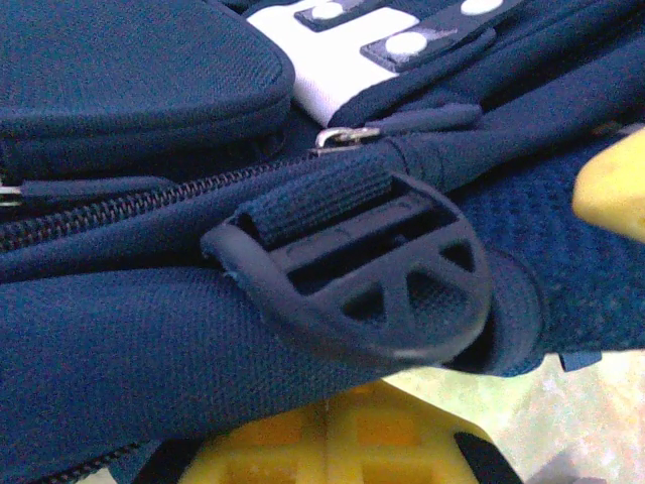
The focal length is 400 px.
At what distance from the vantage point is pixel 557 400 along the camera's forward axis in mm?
262

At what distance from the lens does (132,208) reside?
61mm

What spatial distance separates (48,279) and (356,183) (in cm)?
4.8

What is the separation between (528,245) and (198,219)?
5.5 cm

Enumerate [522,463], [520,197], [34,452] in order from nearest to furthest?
[34,452], [520,197], [522,463]

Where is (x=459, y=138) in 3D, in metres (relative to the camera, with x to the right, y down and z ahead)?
(0.029, -0.022, 0.083)

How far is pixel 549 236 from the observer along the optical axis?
0.228 ft

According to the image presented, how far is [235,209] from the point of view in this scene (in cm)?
6.5

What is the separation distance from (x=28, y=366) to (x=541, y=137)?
0.105 meters

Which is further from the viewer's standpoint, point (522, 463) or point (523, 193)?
point (522, 463)

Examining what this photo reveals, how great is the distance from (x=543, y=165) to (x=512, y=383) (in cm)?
21.6

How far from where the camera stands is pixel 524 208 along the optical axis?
76 mm

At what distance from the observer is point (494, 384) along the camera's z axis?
255mm

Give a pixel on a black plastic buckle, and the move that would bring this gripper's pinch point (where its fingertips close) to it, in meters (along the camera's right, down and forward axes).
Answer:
(373, 272), offset (0.006, -0.026, -0.042)

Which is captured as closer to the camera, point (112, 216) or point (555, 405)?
point (112, 216)

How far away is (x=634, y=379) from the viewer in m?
0.288

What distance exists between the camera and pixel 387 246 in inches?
2.40

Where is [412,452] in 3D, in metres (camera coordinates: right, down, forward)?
(0.013, 0.031, 0.058)
